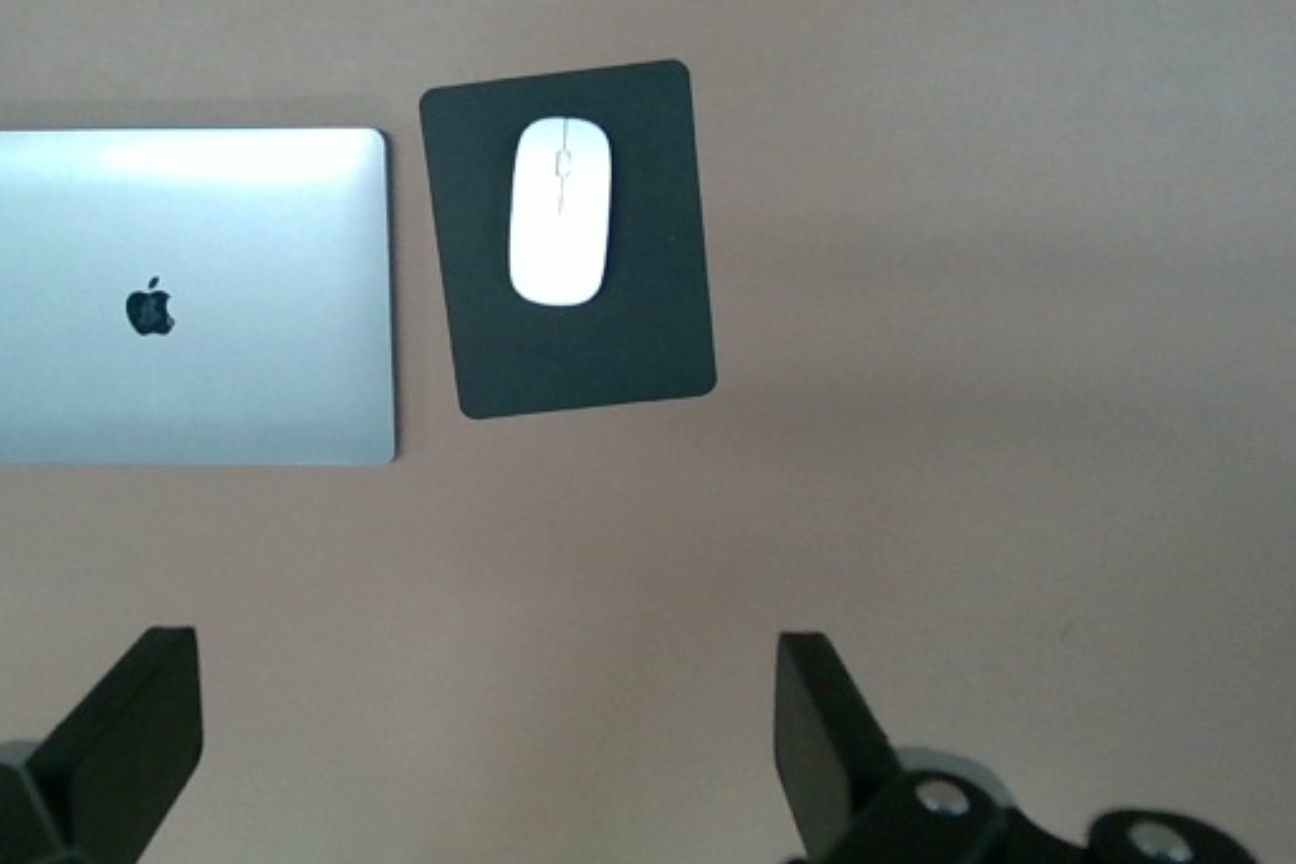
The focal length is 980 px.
<question>how long the mouse in real life</question>
<answer>About 11.2 cm, I think.</answer>
<question>4 cm wide hole, the mouse pass or not
Yes or no?</question>
<answer>no</answer>
<question>the depth at the mouse?</question>
<answer>I'd estimate 58.0 cm.</answer>
